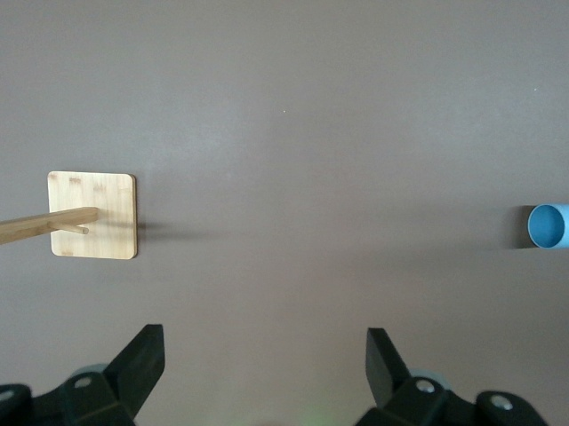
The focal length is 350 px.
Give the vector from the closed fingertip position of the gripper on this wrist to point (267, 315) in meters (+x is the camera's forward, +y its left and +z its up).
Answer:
(0.494, 0.028, -0.127)

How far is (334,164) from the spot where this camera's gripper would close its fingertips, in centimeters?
48.7

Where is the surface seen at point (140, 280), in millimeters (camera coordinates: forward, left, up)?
(659, 283, -123)

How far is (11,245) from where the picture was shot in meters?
0.66

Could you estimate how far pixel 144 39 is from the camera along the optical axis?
600 mm

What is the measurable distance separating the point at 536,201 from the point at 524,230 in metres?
0.05

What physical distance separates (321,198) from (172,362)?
0.44m

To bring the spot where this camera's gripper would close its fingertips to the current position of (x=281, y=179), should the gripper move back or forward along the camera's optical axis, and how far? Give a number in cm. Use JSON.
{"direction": "forward", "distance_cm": 45.9}

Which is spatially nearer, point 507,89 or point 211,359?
point 507,89

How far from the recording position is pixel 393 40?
1.918ft

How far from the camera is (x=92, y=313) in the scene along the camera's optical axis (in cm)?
67.2

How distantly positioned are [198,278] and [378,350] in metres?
0.57

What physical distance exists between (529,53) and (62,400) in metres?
0.75

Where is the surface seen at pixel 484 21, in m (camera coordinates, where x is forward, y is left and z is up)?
(0.575, -0.333, 0.329)

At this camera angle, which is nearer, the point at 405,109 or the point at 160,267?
the point at 405,109

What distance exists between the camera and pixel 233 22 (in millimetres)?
591

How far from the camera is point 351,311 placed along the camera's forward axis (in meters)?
0.65

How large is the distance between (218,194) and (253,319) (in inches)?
9.70

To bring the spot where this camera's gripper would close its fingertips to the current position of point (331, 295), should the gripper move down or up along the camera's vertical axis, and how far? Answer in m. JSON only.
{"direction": "down", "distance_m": 0.085}

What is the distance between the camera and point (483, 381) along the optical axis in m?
0.66

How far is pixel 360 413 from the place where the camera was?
0.68 m

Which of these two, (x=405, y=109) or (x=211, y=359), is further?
(x=211, y=359)

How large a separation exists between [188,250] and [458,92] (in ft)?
1.84

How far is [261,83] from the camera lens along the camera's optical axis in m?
0.60

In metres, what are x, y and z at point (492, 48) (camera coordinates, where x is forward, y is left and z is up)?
(0.580, -0.350, 0.287)
